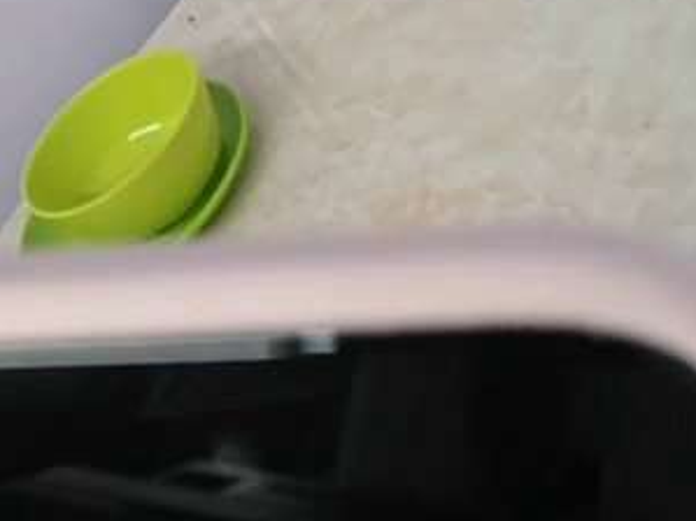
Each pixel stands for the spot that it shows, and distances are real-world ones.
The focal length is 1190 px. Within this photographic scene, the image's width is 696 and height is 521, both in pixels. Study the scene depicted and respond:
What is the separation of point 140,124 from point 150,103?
1.4 centimetres

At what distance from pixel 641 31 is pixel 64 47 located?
0.414 meters

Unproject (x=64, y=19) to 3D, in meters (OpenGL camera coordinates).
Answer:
(-0.188, 0.163, -0.778)

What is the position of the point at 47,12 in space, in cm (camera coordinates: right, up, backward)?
(-19.7, 16.7, -76.8)

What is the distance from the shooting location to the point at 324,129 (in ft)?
1.962

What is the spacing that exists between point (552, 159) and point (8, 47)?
0.408 metres

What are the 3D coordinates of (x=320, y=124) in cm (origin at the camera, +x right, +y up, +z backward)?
(-1.4, 6.9, -60.1)

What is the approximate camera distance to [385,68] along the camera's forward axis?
60.3 cm

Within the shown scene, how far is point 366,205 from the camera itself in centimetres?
54.2

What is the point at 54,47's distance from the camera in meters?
0.776

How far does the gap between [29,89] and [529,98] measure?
1.235 ft

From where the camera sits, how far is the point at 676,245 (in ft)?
1.426

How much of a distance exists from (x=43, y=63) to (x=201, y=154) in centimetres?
24.5

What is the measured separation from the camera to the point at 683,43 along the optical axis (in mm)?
501

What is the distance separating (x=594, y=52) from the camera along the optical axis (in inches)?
20.73

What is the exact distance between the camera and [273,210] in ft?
1.891

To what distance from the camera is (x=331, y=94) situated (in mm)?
614
